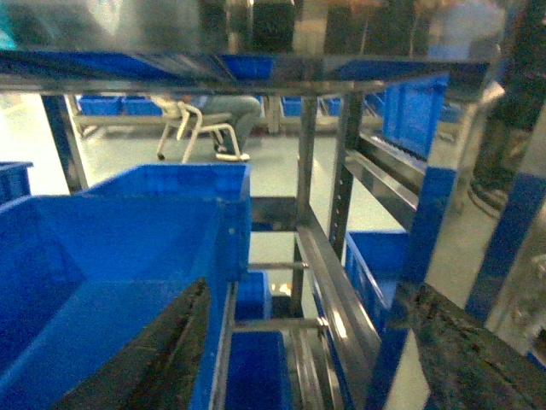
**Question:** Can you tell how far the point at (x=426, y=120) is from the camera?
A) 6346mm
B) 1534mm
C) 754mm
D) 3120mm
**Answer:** C)

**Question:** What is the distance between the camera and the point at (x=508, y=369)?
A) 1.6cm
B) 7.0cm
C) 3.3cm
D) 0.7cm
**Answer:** B)

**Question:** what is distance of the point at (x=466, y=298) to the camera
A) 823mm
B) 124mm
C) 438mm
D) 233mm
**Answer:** D)

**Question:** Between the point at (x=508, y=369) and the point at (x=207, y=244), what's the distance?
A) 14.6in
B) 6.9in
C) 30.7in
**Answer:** A)

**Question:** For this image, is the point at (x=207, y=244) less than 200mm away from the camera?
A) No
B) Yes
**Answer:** A)

